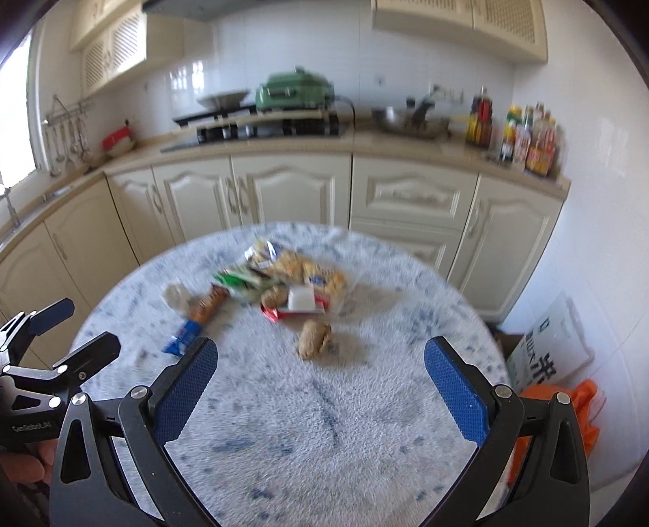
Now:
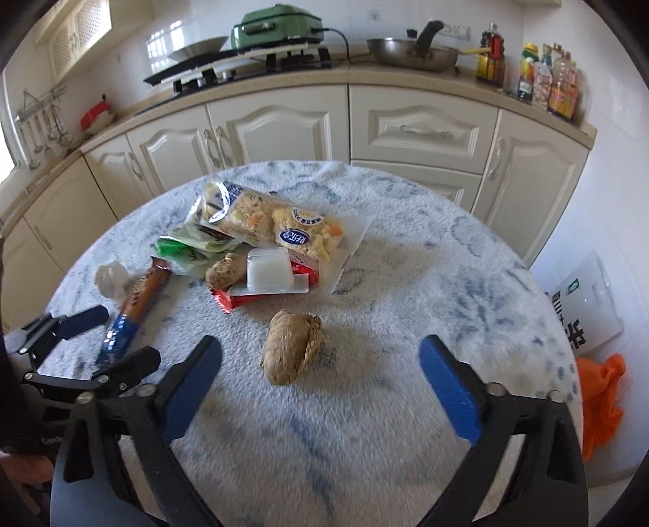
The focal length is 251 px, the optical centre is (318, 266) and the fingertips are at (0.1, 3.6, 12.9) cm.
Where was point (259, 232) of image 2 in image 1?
[294, 275]
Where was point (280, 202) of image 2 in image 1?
[307, 257]
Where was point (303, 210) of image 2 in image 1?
[321, 264]
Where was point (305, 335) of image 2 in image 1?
[323, 333]
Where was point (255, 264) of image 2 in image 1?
[294, 295]
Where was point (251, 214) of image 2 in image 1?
[290, 264]
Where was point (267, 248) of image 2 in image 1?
[300, 285]
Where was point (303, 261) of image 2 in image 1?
[320, 295]
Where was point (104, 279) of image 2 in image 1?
[173, 295]
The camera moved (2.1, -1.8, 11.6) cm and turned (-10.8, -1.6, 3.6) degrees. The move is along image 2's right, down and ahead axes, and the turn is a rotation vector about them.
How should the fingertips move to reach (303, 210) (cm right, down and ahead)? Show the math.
Same point in image 1: (321, 264)
Lens distortion: small
Without the rotation = (321, 264) rotated by (10.8, 1.6, -3.6) degrees = (327, 216)
Parallax in x = 327 - 303 = 24 px
Pixels from centre = 327 - 318 = 9 px
Depth = (focal length × move right - pixels from centre × move ahead) / parallax = (251 × 2.1 - 9 × 11.6) / 24 = (527.1 - 104.4) / 24 = 422.7 / 24 = 17.6 cm
Right of the camera = (x - centre x) × depth / focal length = (303 - 318) × 17.6 / 251 = -1.1 cm
Down from the camera = (y - centre y) × depth / focal length = (210 - 266) × 17.6 / 251 = -3.9 cm
From the fingertips = (right, down, depth) - fingertips = (-1.1, -3.9, 17.6) - (0.1, 3.6, 12.9) = (-1.2, -7.5, 4.7) cm
Between the fingers? no
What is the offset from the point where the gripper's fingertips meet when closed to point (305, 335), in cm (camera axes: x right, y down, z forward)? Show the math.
Same point in image 1: (323, 333)
Lens distortion: small
Without the rotation = (323, 333) rotated by (10.8, 1.6, -3.6) degrees = (332, 284)
Parallax in y = 284 - 335 = -51 px
Pixels from centre = 284 - 266 = 18 px
Depth = (focal length × move down - pixels from centre × move ahead) / parallax = (251 × (-1.8) - 18 × 11.6) / (-51) = (-451.8 - 208.8) / (-51) = -660.6 / (-51) = 13.0 cm
Right of the camera = (x - centre x) × depth / focal length = (305 - 318) × 13.0 / 251 = -0.7 cm
Down from the camera = (y - centre y) × depth / focal length = (335 - 266) × 13.0 / 251 = 3.6 cm
From the fingertips = (right, down, depth) - fingertips = (-0.7, 3.6, 13.0) - (0.1, 3.6, 12.9) = (-0.8, 0.0, 0.1) cm
Between the fingers? yes
